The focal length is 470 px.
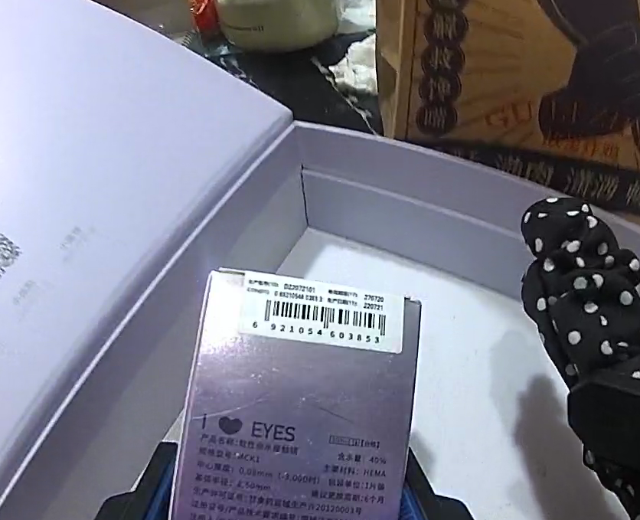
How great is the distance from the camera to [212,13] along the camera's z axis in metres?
0.33

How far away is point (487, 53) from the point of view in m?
0.14

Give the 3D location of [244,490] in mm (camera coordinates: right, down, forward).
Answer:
(-15, 47, 87)

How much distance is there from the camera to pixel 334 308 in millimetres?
104

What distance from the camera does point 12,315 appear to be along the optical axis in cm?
10.6

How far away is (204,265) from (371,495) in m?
0.09

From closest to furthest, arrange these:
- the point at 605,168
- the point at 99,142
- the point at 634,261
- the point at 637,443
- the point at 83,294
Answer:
the point at 637,443, the point at 634,261, the point at 83,294, the point at 99,142, the point at 605,168

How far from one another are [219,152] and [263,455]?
0.10 meters

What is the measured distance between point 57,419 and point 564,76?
191mm

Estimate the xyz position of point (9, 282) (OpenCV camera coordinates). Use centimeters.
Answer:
(-8.5, 0.3, 10.9)

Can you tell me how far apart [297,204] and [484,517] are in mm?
137

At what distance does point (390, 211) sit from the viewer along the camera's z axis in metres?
0.18

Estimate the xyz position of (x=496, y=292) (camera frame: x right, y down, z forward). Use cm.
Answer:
(7.2, 1.1, 18.1)

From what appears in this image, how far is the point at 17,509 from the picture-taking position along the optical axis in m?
0.09

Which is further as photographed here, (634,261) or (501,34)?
(501,34)

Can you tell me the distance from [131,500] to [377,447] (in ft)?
0.18

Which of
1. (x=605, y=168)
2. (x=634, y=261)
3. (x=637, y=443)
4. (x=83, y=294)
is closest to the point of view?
(x=637, y=443)

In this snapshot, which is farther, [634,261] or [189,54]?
[189,54]

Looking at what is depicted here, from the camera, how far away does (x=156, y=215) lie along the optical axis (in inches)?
5.28

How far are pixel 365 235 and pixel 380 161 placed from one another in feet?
0.13

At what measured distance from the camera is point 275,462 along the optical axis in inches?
3.56

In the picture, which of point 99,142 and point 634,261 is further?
point 99,142

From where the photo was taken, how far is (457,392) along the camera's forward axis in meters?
0.16
